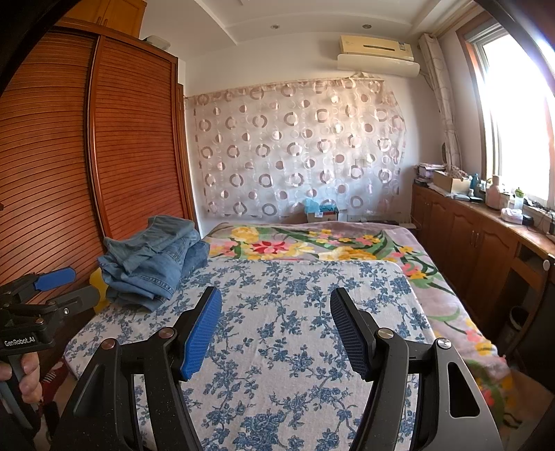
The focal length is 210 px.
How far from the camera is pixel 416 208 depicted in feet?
6.339

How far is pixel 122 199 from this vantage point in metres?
0.890

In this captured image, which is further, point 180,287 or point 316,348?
point 180,287

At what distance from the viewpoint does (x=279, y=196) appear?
7.662ft

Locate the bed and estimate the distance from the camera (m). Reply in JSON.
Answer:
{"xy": [295, 346], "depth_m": 0.290}

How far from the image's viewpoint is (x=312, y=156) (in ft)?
6.989

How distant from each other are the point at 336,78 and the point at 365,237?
173.0 cm

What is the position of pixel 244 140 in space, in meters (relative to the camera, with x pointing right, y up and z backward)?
(-0.336, 1.058, -2.174)

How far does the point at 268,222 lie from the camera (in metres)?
2.456

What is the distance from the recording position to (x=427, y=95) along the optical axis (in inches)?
61.08

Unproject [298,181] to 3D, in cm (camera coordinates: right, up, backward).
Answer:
(24.7, 59.7, -224.7)

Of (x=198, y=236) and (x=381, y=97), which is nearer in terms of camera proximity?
(x=198, y=236)

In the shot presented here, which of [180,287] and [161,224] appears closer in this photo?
[180,287]

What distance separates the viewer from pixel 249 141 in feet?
7.127

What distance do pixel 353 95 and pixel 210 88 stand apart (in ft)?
5.308

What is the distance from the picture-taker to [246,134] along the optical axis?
215.0 centimetres

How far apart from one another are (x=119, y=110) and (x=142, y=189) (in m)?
0.492

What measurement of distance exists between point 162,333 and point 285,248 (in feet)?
4.011
